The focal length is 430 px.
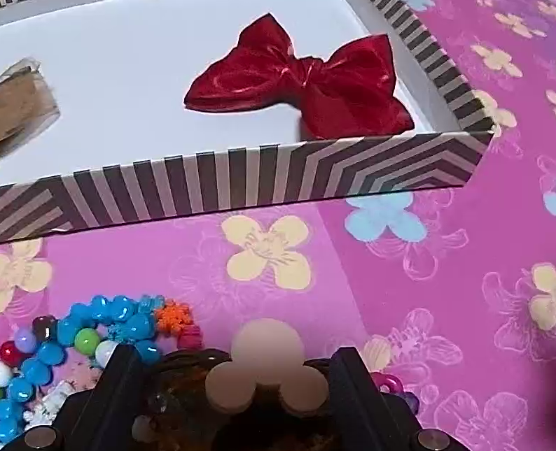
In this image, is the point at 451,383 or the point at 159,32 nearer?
the point at 451,383

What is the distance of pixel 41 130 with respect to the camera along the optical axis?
0.656 feet

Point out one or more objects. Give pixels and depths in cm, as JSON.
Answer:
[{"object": "red bow", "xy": [303, 81], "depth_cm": 20.2}, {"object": "striped shallow box", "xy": [240, 189], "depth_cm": 16.5}]

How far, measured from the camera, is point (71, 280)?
0.15 metres

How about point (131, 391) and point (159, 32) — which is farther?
point (159, 32)

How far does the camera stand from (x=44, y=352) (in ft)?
0.42

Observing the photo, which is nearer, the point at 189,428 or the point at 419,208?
the point at 189,428

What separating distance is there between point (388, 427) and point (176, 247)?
111mm

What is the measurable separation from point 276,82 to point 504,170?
127 mm

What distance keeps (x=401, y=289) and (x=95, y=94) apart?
18.5 cm

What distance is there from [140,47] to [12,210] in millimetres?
146

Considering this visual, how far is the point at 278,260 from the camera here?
6.55 inches

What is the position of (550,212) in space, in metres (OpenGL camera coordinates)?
(0.142, 0.009, -0.192)

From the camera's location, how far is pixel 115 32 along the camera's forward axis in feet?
0.84

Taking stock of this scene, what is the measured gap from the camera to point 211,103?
0.21 meters

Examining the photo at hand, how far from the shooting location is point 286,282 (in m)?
0.16

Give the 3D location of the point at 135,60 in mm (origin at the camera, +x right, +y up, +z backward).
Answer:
(-83, 100, -235)

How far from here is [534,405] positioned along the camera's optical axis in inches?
5.35
